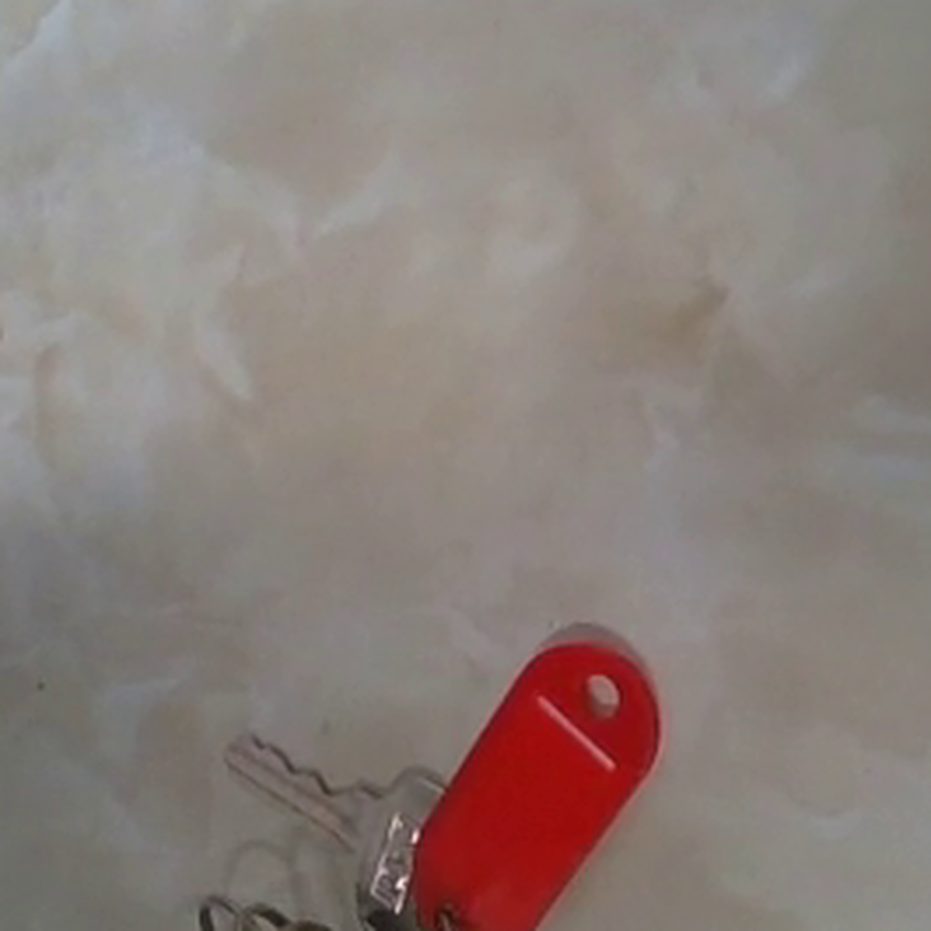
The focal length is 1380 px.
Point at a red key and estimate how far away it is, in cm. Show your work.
Pixel: (565, 750)
Endpoints: (469, 751), (600, 838)
Span in pixels = sqrt((600 - 469)^2 + (838 - 751)^2) = 157 px
True span: about 2.2 cm
Distance = focal length * true span / span in pixels = 1380 * 2.2 / 157 = 19.3 cm
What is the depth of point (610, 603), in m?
0.183
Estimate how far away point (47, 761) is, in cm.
24.9
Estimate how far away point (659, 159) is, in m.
0.181
